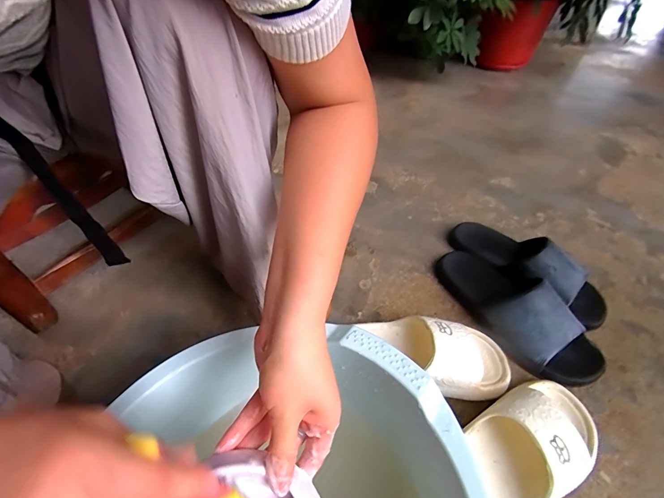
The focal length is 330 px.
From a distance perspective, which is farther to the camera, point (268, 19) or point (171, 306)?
point (171, 306)

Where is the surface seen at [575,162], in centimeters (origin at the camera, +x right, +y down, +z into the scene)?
(62.1, -22.0, 84.8)

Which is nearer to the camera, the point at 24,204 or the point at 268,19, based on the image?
the point at 268,19

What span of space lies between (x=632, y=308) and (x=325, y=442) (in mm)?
571

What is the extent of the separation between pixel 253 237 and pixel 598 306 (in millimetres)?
556

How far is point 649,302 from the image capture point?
55.1cm

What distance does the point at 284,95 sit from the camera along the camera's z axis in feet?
0.998

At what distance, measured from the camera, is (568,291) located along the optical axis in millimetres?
502

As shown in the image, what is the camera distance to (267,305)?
0.262 m

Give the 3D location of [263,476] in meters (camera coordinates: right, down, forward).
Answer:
(-0.050, 0.167, 0.241)

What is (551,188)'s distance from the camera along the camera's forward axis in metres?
0.805

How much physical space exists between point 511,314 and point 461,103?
91.5 cm

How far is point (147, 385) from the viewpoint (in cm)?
31.6

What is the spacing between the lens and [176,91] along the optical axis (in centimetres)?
22.9

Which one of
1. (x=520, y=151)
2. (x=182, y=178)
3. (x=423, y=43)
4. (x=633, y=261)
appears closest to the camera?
(x=182, y=178)

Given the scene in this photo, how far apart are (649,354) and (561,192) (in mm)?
427

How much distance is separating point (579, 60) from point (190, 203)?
1810 millimetres

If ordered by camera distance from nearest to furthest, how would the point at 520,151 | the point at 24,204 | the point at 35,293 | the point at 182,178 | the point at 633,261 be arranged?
the point at 182,178 → the point at 24,204 → the point at 35,293 → the point at 633,261 → the point at 520,151

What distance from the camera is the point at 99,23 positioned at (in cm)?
19.3

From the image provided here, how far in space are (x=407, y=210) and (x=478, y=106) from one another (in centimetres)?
66.9

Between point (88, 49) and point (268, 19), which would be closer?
point (268, 19)

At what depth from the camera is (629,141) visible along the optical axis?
0.920 metres

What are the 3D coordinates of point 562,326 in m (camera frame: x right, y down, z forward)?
(0.318, 0.107, 0.459)
